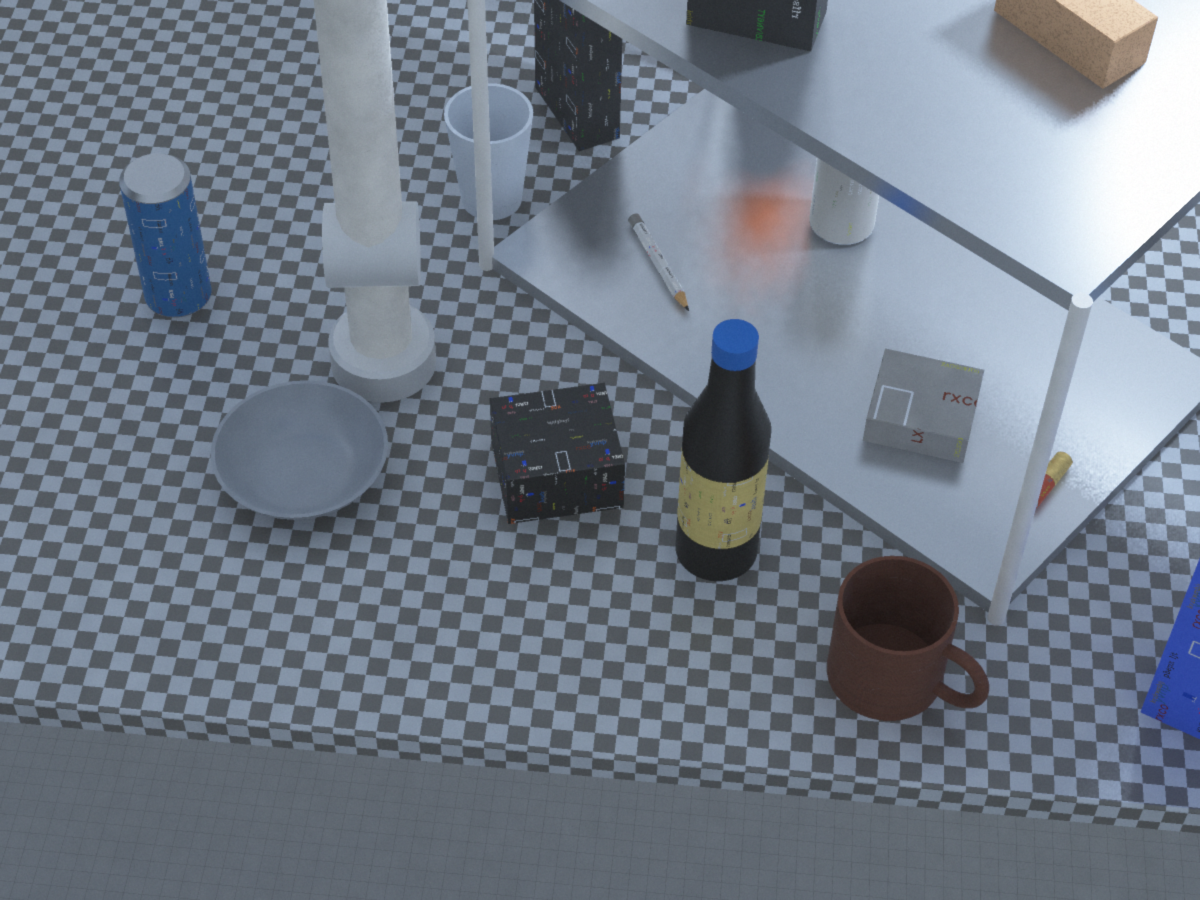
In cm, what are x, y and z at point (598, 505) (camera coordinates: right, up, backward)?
(-0.1, -4.1, -160.1)

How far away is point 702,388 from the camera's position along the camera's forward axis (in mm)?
1665

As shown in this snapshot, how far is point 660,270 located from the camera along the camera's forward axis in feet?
5.682

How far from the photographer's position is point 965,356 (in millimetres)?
1688

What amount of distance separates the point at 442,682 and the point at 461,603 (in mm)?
68

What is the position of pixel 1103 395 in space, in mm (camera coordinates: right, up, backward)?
(385, 42, -1665)

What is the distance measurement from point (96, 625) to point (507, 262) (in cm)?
44.4

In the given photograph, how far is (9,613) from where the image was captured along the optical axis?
1.544m

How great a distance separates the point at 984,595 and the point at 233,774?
1.117 meters

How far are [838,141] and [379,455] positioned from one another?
436mm

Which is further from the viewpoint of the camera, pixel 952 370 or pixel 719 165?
pixel 719 165

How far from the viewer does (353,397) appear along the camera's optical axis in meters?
1.634

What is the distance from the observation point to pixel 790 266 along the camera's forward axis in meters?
1.747

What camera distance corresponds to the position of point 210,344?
1.706 meters

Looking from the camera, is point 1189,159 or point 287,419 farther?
point 287,419

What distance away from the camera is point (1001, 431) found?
64.63 inches

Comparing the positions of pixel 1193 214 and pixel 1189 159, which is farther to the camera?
pixel 1193 214
